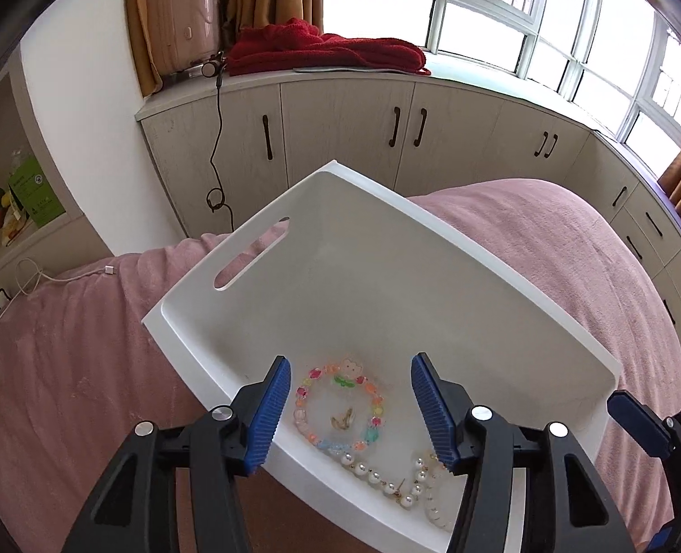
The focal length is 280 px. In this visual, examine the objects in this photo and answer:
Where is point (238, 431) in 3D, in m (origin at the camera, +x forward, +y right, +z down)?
(0.072, -0.032, 0.047)

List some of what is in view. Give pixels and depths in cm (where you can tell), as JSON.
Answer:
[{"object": "white plastic tray", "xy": [391, 269], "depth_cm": 23.5}, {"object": "colourful beaded bracelet", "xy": [301, 395]}, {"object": "pearl strand", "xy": [373, 476]}, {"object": "soft pink blanket", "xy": [548, 251], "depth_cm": 28.8}]

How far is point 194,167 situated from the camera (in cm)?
62.3

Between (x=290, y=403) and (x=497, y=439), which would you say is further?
(x=290, y=403)

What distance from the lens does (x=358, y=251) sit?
24.9 cm

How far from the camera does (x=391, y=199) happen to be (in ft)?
0.61

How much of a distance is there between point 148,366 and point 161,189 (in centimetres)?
60.9

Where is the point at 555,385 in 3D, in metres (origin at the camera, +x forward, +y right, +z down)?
(0.167, 0.181, 0.090)

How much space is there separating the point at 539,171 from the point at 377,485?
1354 millimetres

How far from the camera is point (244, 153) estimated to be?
645 mm

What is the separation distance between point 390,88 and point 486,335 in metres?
0.67

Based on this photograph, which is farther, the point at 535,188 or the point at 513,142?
the point at 513,142

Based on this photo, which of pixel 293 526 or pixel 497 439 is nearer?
pixel 497 439

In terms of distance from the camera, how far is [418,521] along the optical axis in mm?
148

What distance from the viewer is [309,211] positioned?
225 mm

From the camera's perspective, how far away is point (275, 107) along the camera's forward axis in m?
0.57

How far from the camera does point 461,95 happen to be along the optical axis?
2.071ft

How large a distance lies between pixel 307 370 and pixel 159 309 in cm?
13.0
